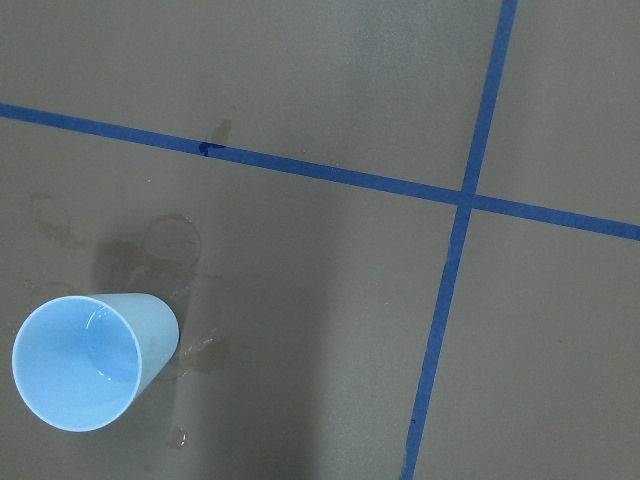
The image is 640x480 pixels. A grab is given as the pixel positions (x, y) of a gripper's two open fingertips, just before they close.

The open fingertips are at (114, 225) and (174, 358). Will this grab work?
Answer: No

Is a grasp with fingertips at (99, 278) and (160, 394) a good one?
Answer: Yes

